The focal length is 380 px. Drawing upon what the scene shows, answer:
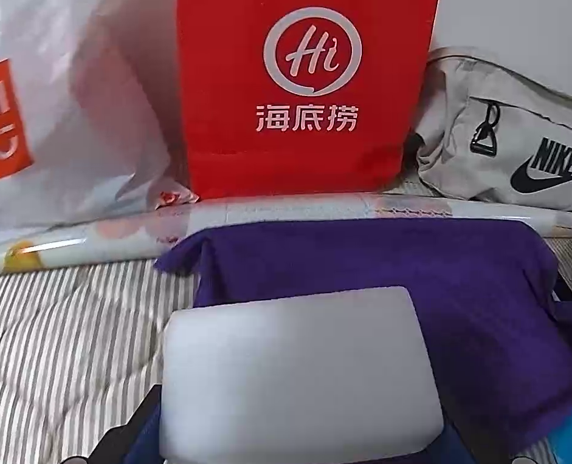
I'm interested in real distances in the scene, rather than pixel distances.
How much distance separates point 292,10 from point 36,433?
0.373 meters

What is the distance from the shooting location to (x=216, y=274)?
0.264 m

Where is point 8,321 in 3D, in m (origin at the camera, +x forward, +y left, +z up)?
(0.250, 0.240, -0.065)

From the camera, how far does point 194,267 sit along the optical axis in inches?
11.93

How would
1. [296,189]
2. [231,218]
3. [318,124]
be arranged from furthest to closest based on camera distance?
[296,189], [318,124], [231,218]

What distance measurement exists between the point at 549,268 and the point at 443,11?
1.114ft

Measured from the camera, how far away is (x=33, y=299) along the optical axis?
27.0 centimetres

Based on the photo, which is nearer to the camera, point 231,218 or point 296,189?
point 231,218

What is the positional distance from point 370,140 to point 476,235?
0.143m

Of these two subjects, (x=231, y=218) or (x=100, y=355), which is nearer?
(x=100, y=355)

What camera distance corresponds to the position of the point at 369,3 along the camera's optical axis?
0.275 metres

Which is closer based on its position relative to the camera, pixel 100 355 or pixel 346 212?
pixel 100 355

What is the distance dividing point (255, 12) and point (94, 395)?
31.4 cm

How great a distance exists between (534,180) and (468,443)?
417 millimetres

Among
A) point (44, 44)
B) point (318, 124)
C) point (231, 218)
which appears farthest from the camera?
point (318, 124)

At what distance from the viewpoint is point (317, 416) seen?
0.087 meters

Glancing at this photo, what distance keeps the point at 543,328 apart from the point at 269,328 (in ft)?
0.989

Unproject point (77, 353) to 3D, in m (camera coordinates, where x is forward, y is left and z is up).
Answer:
(0.238, 0.158, -0.085)

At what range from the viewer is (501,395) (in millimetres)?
226

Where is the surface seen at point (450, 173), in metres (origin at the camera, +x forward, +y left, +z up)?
(0.394, -0.186, 0.072)

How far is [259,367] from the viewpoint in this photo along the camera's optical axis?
0.326 feet

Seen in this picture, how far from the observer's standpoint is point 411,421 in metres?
0.084

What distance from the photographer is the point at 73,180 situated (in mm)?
270
